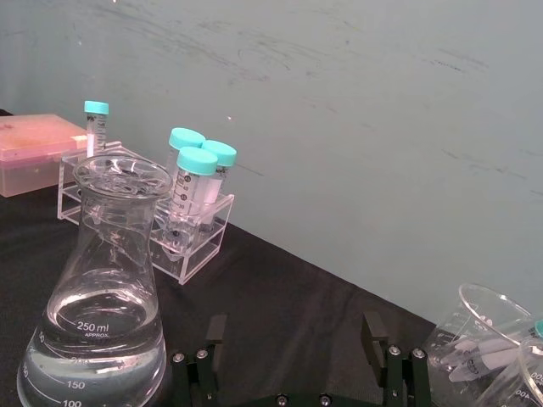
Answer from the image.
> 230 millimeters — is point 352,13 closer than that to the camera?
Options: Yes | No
No
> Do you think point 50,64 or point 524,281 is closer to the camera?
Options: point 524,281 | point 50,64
point 524,281
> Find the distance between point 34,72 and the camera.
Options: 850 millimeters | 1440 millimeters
850 millimeters
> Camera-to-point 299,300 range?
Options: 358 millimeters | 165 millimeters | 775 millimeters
358 millimeters
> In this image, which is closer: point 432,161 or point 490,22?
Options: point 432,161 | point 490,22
point 490,22
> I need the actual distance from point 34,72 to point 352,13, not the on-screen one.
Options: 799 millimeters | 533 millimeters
799 millimeters
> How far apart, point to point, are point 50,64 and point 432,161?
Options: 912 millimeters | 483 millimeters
912 millimeters
